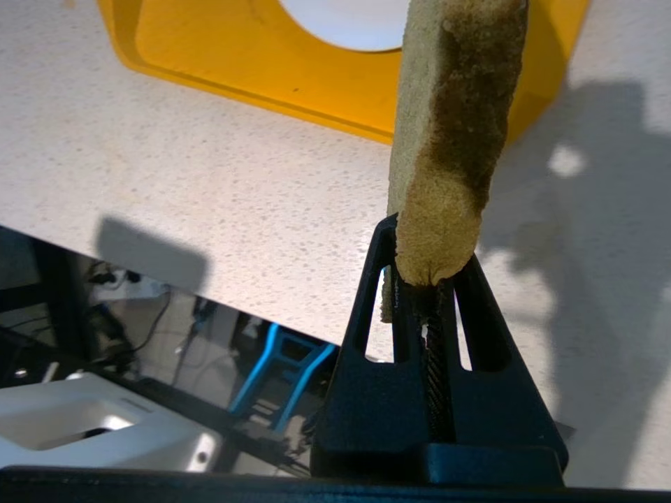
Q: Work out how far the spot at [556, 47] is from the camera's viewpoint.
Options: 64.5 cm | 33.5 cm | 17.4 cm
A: 33.5 cm
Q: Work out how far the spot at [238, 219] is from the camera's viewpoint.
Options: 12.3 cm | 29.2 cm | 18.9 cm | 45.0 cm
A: 45.0 cm
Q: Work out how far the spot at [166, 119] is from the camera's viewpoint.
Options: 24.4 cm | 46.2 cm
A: 46.2 cm
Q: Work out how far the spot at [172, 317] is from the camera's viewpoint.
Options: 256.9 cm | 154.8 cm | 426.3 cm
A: 154.8 cm
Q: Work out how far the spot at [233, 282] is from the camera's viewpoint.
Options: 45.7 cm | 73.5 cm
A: 45.7 cm
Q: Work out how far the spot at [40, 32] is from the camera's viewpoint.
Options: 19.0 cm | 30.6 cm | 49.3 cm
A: 49.3 cm
